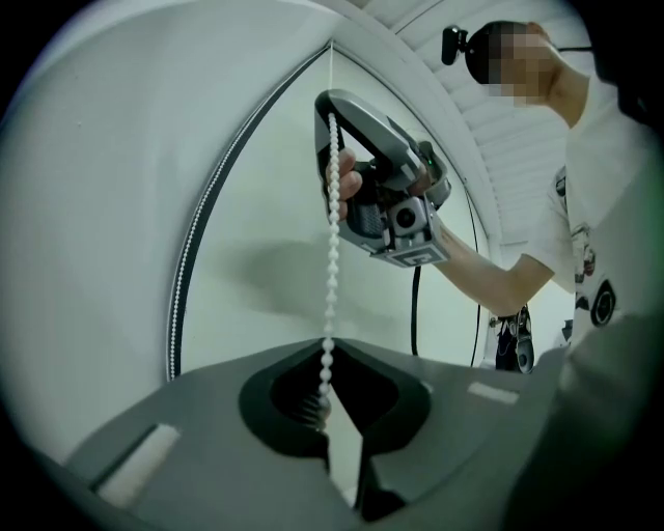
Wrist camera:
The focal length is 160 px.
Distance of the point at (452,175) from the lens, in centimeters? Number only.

98

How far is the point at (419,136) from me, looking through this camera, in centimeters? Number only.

68

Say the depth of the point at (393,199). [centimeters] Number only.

15

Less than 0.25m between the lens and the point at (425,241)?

yes

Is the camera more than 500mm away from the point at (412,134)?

yes

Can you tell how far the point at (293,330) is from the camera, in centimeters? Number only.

18

